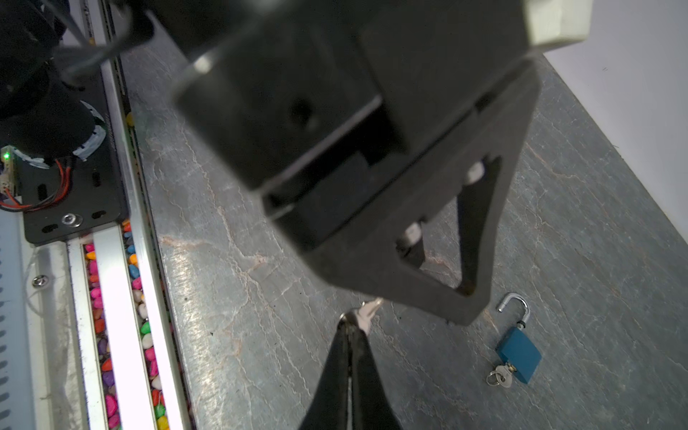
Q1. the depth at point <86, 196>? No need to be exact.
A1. 0.23m

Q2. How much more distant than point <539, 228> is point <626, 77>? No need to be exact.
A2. 0.09m

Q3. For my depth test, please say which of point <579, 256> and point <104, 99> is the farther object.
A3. Point <579, 256>

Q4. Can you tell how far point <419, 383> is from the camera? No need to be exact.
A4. 0.24m

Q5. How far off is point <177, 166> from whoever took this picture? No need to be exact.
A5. 0.26m

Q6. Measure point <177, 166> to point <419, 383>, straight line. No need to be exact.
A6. 0.33m

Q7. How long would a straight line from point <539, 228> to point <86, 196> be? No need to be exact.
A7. 0.53m

